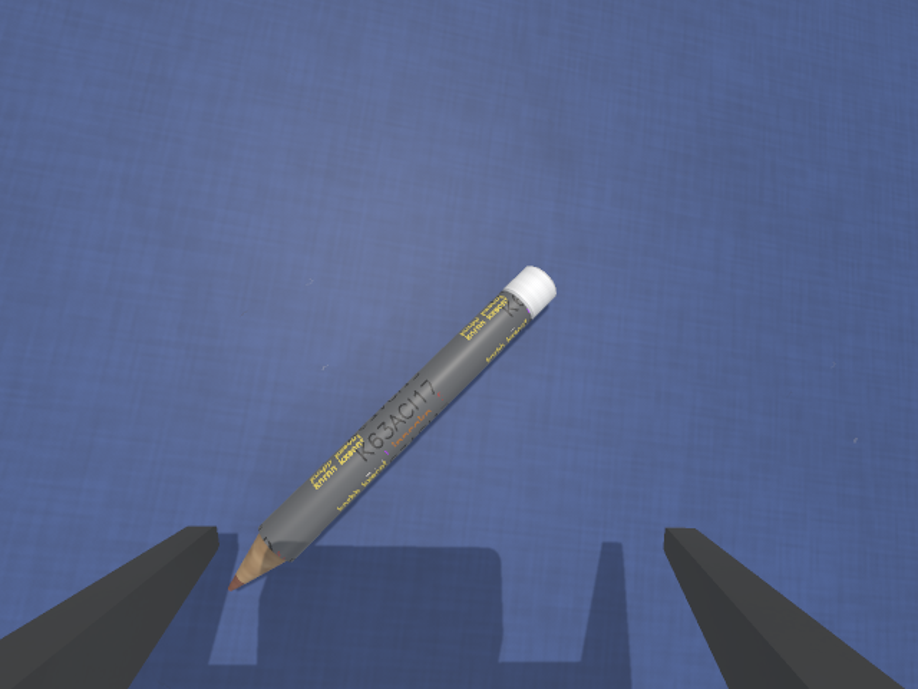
How far are the gripper fingertips from pixel (271,394)? Tell me briefly. 6.3 centimetres, roughly.
How far are the gripper fingertips from pixel (494,191)? Tell me briefly. 10.6 centimetres, roughly.
How far are the gripper fingertips from the marker seen at (395,425)? Tell me briefly. 3.1 centimetres, roughly.
How far are the gripper fingertips from pixel (614,326)? Tell me briefly. 8.7 centimetres, roughly.
